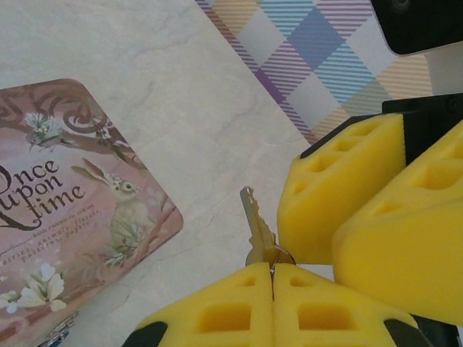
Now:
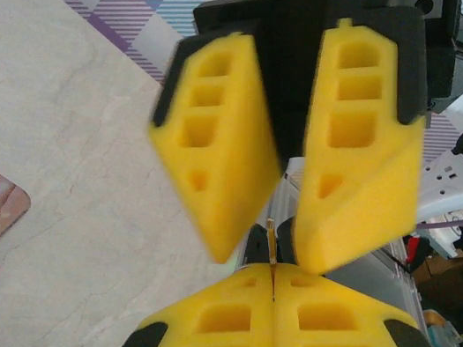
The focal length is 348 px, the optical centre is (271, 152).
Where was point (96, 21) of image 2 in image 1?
[261, 76]
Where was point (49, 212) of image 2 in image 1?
[191, 236]
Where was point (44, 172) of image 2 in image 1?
[195, 199]
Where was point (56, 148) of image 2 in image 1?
[208, 180]
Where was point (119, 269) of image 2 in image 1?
hidden
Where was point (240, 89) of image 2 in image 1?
moved
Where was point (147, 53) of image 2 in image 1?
[298, 107]
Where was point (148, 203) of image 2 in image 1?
hidden
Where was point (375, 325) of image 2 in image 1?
on the gripper
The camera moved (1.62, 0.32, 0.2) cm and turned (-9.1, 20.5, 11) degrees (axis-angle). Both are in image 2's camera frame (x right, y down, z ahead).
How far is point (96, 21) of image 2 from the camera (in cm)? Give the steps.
Same point in image 1: (261, 76)
Lens distortion: small
Without the rotation = (261, 76) rotated by (9.1, -20.5, -11) degrees = (103, 22)
Parallax in x = 103 − 96 = 7 px, too small to triangulate
Estimated depth ≈ 66.5 cm
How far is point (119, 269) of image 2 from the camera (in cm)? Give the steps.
Same point in image 1: hidden, so can't triangulate
Estimated depth ≈ 38.5 cm
